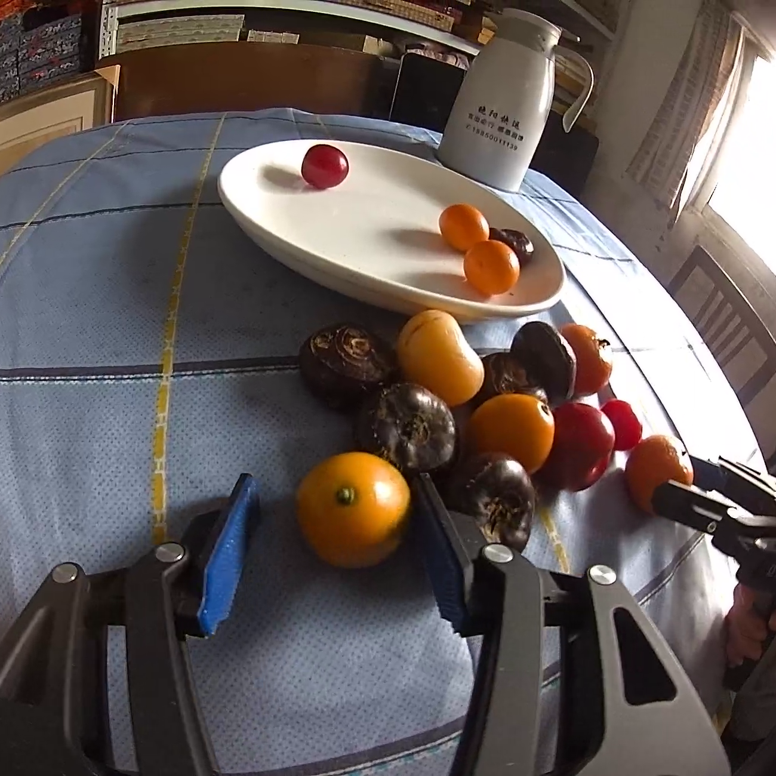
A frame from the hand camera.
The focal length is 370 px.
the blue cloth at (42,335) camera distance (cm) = 14.8
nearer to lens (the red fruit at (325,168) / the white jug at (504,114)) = red fruit
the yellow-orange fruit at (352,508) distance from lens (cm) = 9.6
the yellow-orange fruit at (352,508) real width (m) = 0.033
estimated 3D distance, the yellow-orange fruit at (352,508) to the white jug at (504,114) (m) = 0.529
